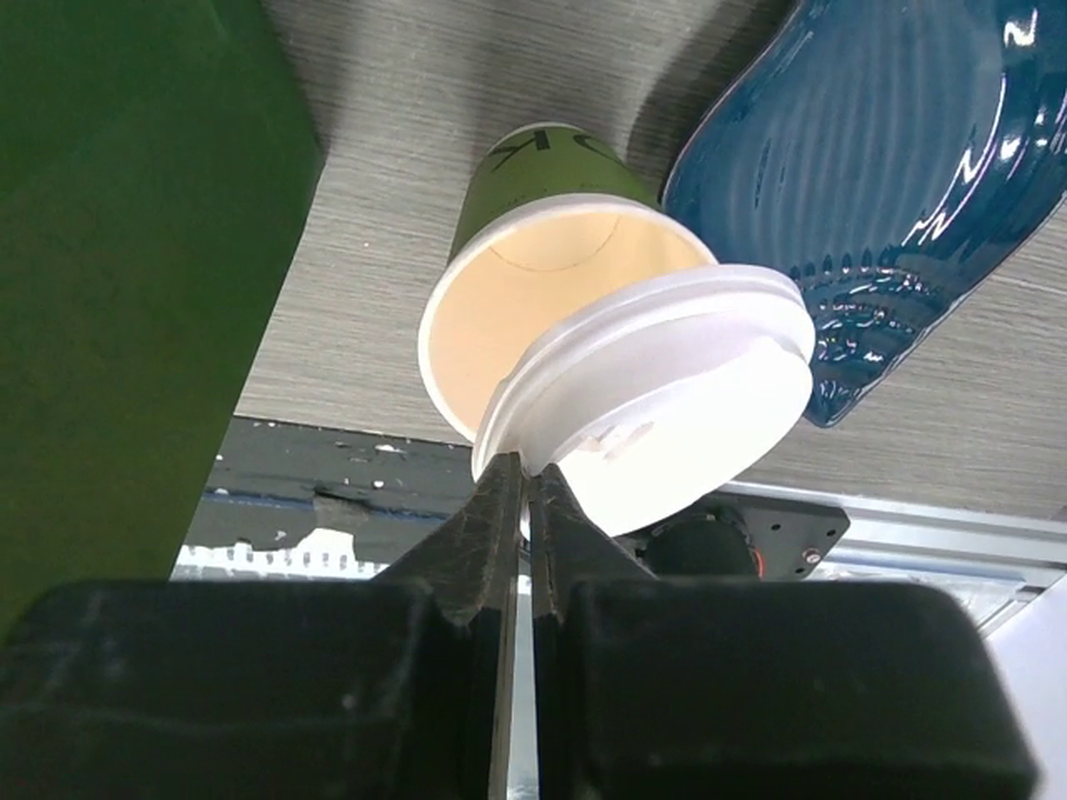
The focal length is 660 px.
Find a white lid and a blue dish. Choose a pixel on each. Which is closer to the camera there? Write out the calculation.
White lid: pixel (661, 390), depth ≈ 12.9 cm
Blue dish: pixel (884, 154), depth ≈ 25.5 cm
Comparison: 12.9 < 25.5
Closer: white lid
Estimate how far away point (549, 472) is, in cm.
13.2
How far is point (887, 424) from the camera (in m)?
0.368
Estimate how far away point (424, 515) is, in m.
0.387
